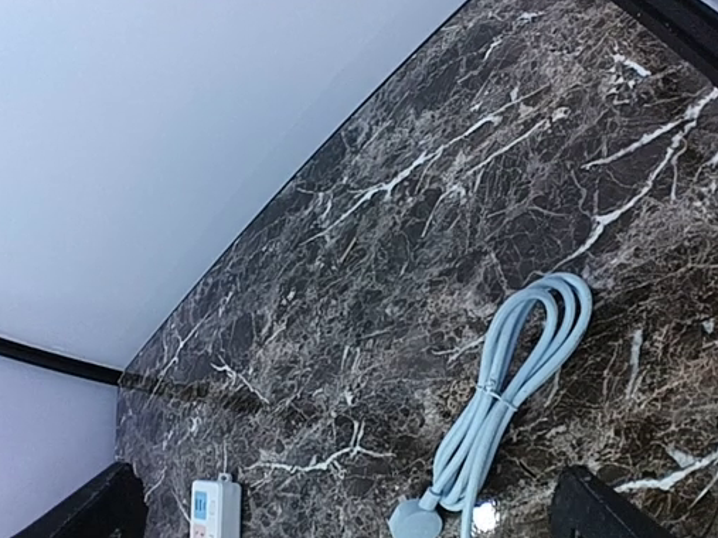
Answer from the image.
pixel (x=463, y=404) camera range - 341 millimeters
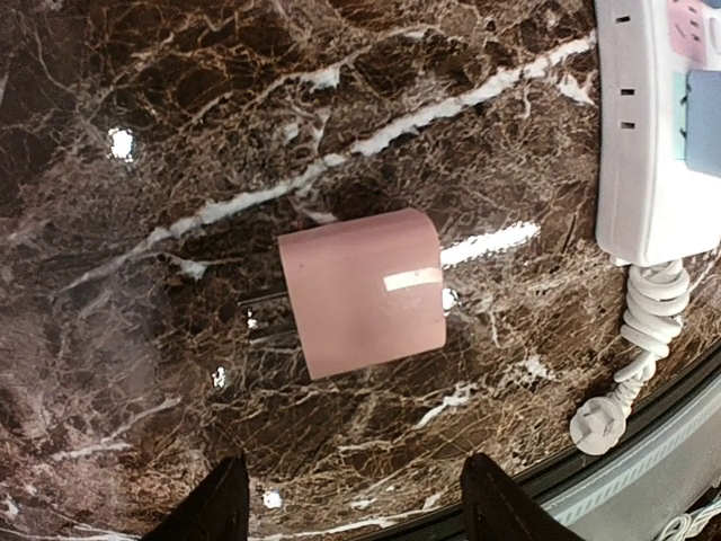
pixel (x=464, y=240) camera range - 133 millimeters
